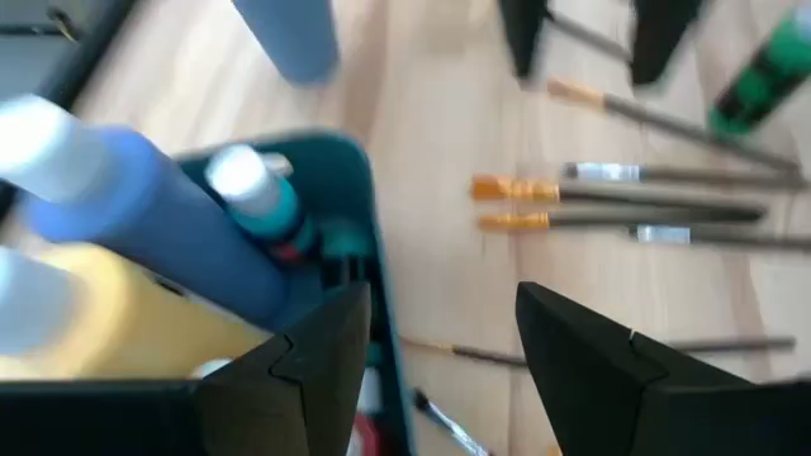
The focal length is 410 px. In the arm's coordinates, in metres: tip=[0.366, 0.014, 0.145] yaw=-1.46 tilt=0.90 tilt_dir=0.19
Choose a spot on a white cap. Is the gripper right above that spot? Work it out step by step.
White cap: pixel (55, 153)
Where the gripper would land: (454, 397)
Gap right in the image ≈ -0.117 m
Gap up in the image ≈ 0.045 m
Image right, in the arm's axes = (cos(yaw), sin(yaw)) = (cos(-1.46), sin(-1.46)) = (0.111, -0.994)
Image up, in the arm's axes = (-sin(yaw), cos(yaw)) = (0.994, 0.111)
Move = gap right × image right + gap up × image up = -0.117 × (0.111, -0.994) + 0.045 × (0.994, 0.111) = (0.032, 0.121) m
Goal = tip + move = (0.366, 0.014) + (0.032, 0.121) = (0.398, 0.135) m
Distance to move = √(0.032² + 0.121²) = 0.125 m
Lined up (within 0.02 m)? 0.125 ≥ 0.02, so no
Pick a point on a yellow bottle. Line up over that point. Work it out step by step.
Yellow bottle: pixel (94, 323)
Where the gripper would land: (454, 397)
Gap right in the image ≈ -0.105 m
Gap up in the image ≈ -0.001 m
Image right, in the arm's axes = (cos(yaw), sin(yaw)) = (cos(-1.46), sin(-1.46)) = (0.111, -0.994)
Image up, in the arm's axes = (-sin(yaw), cos(yaw)) = (0.994, 0.111)
Move = gap right × image right + gap up × image up = -0.105 × (0.111, -0.994) + (-0.001) × (0.994, 0.111) = (-0.013, 0.104) m
Goal = tip + move = (0.366, 0.014) + (-0.013, 0.104) = (0.353, 0.118) m
Distance to move = √((-0.013)² + 0.104²) = 0.105 m
Lined up to begin with (within 0.02 m)? 0.105 ≥ 0.02, so no
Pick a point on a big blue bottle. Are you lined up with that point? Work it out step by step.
Big blue bottle: pixel (114, 198)
Where the gripper would land: (454, 397)
Gap right in the image ≈ -0.115 m
Gap up in the image ≈ 0.044 m
Image right, in the arm's axes = (cos(yaw), sin(yaw)) = (cos(-1.46), sin(-1.46)) = (0.111, -0.994)
Image up, in the arm's axes = (-sin(yaw), cos(yaw)) = (0.994, 0.111)
Move = gap right × image right + gap up × image up = -0.115 × (0.111, -0.994) + 0.044 × (0.994, 0.111) = (0.031, 0.119) m
Goal = tip + move = (0.366, 0.014) + (0.031, 0.119) = (0.397, 0.133) m
Distance to move = √(0.031² + 0.119²) = 0.123 m
Lined up (within 0.02 m)? 0.123 ≥ 0.02, so no
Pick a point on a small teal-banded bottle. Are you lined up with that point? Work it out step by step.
Small teal-banded bottle: pixel (255, 189)
Where the gripper would land: (454, 397)
Gap right in the image ≈ -0.085 m
Gap up in the image ≈ 0.075 m
Image right, in the arm's axes = (cos(yaw), sin(yaw)) = (cos(-1.46), sin(-1.46)) = (0.111, -0.994)
Image up, in the arm's axes = (-sin(yaw), cos(yaw)) = (0.994, 0.111)
Move = gap right × image right + gap up × image up = -0.085 × (0.111, -0.994) + 0.075 × (0.994, 0.111) = (0.065, 0.093) m
Goal = tip + move = (0.366, 0.014) + (0.065, 0.093) = (0.431, 0.107) m
Distance to move = √(0.065² + 0.093²) = 0.113 m
Lined up (within 0.02 m)? 0.113 ≥ 0.02, so no
